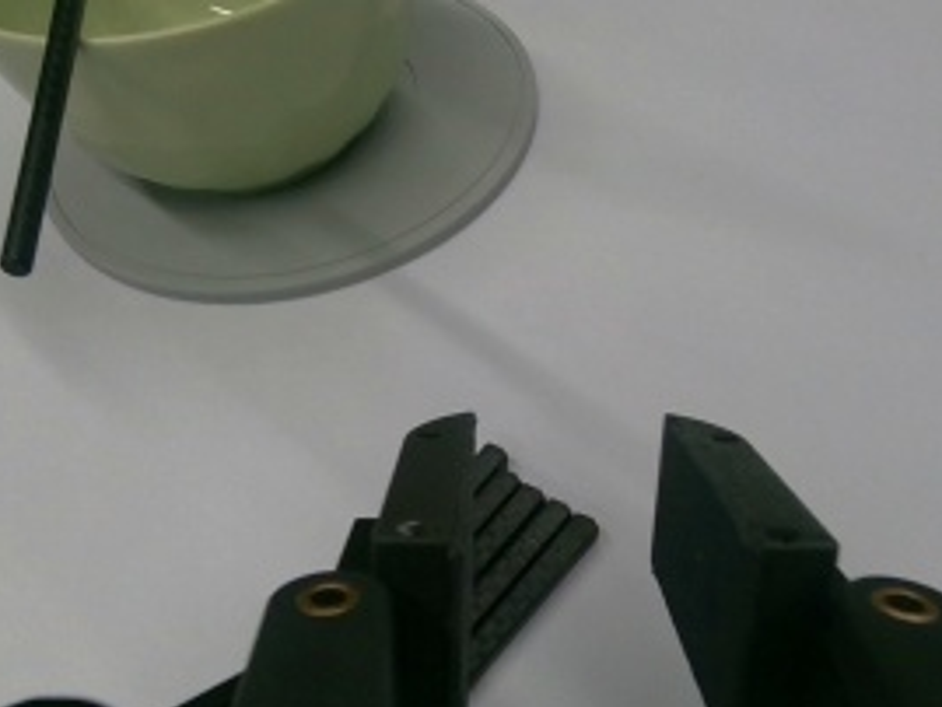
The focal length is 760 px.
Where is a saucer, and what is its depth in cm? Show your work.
Position in the image: (295, 239)
Edges: (88, 261), (533, 83)
Apparent size = sqrt((533 - 88)**2 + (261 - 83)**2) = 479 px
True size ~ 14.7 cm
Depth = focal length * true size / apparent size = 760 * 14.7 / 479 = 23.3 cm
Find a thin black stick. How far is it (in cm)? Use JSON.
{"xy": [26, 211], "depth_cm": 12.4}
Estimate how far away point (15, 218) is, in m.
0.12
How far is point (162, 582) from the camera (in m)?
0.17
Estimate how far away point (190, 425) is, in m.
0.19
